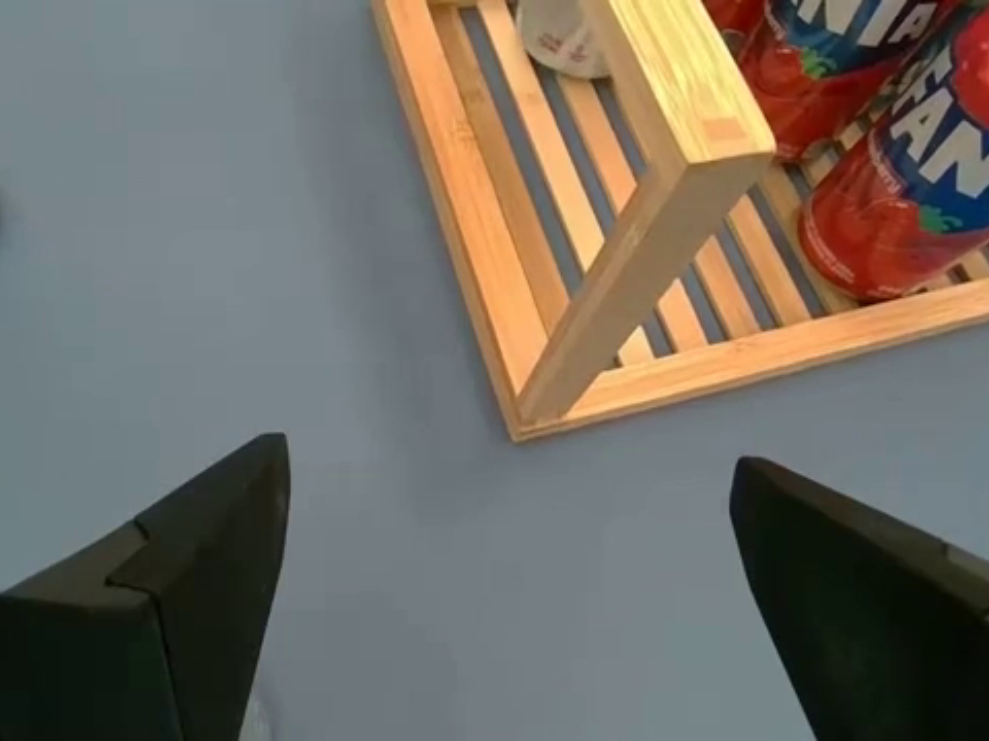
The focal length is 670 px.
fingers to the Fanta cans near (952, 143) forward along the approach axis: 5.6in.
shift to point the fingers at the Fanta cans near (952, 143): Right by 6.1in / up by 2.0in.
